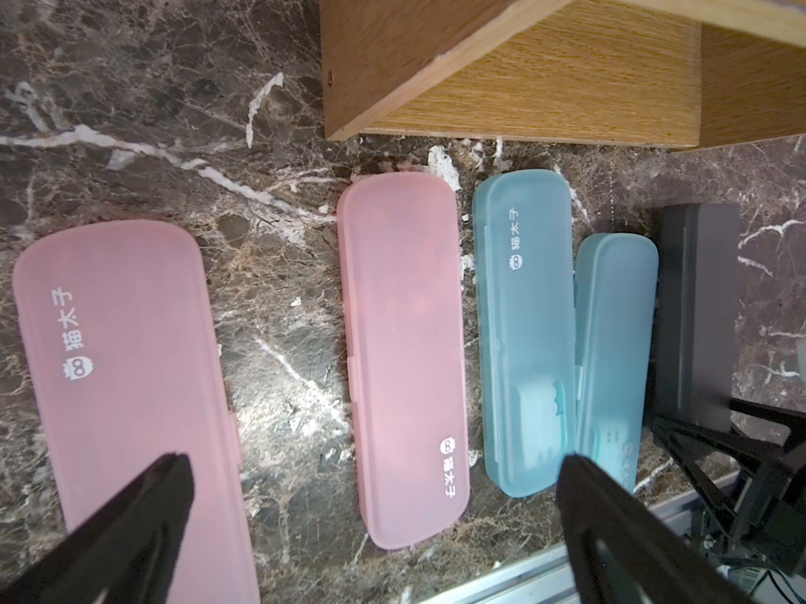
**Question:** What's the lateral misalignment of the pink case near (128, 382) relative to the jaws?
a: 11.1 cm left
b: 11.1 cm right
**Answer:** a

**Question:** what is distance of the pink case near (128, 382) to the camera
a: 32.8 cm
b: 17.7 cm
**Answer:** b

